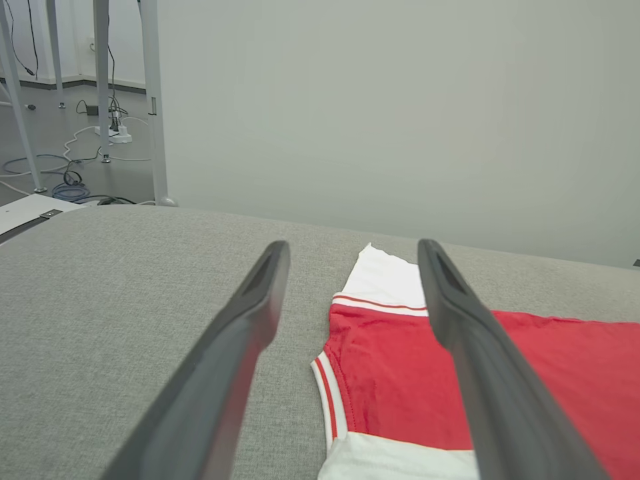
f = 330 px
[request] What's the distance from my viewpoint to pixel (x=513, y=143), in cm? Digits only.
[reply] 61
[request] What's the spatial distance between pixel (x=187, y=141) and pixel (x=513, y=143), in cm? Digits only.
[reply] 66
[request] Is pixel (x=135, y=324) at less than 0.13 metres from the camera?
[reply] No
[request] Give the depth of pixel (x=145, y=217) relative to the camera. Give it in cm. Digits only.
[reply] 45
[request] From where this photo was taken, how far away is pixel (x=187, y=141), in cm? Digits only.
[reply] 67
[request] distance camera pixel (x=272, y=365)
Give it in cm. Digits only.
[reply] 26
